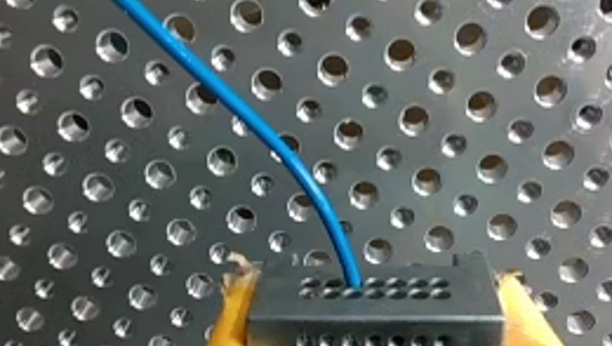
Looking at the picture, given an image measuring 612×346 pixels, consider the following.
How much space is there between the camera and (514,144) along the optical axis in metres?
0.208

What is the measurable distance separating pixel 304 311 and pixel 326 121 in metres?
0.100

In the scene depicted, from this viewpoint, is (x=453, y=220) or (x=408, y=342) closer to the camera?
(x=408, y=342)

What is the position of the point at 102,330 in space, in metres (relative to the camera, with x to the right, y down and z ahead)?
(-0.068, 0.053, 0.243)

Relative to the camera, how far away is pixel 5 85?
0.704 feet

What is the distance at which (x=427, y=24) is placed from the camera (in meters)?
0.198

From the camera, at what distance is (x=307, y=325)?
117mm

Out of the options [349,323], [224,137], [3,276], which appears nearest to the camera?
[349,323]

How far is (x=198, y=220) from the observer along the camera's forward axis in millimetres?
225

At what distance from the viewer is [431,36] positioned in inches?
7.83

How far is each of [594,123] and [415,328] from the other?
0.118m

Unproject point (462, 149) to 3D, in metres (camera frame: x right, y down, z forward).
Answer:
(0.047, -0.007, 0.211)

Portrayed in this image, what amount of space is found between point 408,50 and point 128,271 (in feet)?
0.373

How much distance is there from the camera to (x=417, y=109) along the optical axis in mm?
213

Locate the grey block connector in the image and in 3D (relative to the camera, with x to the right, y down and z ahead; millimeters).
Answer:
(380, 318), at (12, 24, 116)

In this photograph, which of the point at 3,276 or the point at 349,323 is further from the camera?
the point at 3,276

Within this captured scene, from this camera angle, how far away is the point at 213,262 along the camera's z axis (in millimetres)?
230

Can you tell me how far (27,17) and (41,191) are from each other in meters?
0.055
